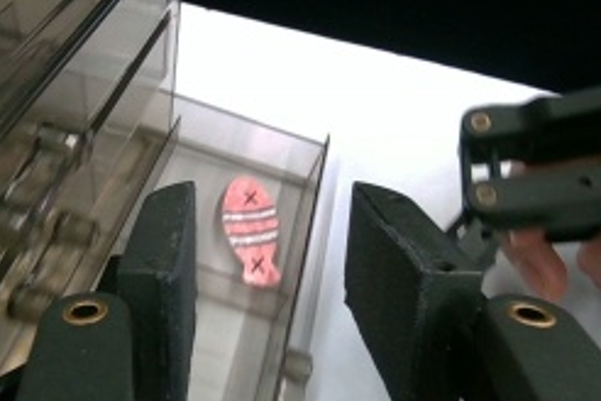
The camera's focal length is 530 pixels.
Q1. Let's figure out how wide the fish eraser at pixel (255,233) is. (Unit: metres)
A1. 0.023 m

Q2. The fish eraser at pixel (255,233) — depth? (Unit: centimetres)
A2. 22.2 cm

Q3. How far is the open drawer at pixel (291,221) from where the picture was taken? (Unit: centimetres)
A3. 23.2 cm

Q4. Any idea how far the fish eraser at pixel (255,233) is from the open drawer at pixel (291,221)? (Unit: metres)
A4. 0.020 m

